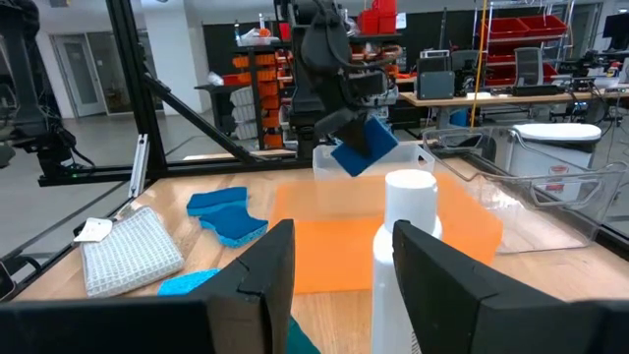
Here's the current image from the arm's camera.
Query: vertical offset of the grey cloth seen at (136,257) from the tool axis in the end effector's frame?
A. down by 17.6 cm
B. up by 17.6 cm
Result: A.
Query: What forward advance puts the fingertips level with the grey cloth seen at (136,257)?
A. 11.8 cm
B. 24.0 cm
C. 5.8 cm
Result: B.
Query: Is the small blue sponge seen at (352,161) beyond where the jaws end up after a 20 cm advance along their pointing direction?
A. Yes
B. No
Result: A.
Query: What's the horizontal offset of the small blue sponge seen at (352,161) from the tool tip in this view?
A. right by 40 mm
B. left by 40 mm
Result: A.
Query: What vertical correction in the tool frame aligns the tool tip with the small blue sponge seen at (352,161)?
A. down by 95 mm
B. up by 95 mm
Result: A.
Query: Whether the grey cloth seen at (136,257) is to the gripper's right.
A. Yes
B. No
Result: B.
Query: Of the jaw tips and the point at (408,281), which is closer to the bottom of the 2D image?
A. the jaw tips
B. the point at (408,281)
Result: B.
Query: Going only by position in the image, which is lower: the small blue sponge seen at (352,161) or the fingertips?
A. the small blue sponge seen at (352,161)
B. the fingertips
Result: B.
